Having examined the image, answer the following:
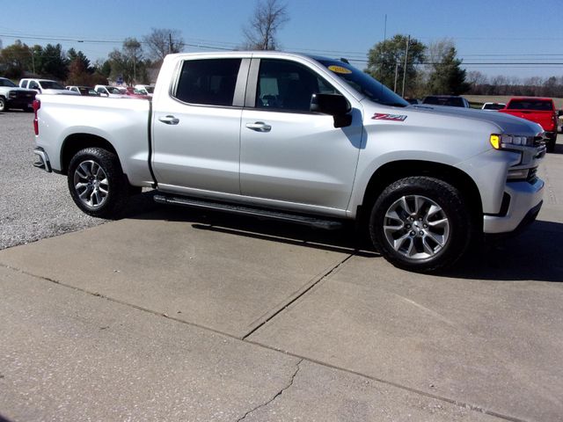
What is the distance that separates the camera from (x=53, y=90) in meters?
28.7

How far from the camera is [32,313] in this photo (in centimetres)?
371

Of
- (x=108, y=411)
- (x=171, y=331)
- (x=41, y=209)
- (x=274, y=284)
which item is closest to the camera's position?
(x=108, y=411)

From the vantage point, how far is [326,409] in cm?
272

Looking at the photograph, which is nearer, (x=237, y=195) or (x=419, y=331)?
(x=419, y=331)

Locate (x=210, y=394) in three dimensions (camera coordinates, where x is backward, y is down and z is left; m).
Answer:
(-2.82, 1.03, 0.40)

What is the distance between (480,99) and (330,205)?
7589 cm

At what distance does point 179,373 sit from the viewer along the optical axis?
3.02 meters

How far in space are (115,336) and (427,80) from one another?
74.1m

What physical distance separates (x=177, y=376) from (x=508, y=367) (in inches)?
81.2

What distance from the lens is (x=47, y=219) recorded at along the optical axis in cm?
606

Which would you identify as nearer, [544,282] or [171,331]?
[171,331]

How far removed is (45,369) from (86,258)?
1.97 metres

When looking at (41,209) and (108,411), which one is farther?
(41,209)

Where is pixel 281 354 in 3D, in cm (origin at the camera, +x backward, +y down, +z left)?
(-327, 93, 0)

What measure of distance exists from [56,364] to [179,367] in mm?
747

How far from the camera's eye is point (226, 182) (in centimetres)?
534

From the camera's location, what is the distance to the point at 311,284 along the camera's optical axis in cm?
440

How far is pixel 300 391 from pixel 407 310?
55.2 inches

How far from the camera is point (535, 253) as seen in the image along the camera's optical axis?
17.8 feet

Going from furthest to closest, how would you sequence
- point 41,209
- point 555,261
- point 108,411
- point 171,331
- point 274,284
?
point 41,209, point 555,261, point 274,284, point 171,331, point 108,411

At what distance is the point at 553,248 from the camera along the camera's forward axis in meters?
5.63

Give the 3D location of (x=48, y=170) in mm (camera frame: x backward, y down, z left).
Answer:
(-6562, -521, 3030)
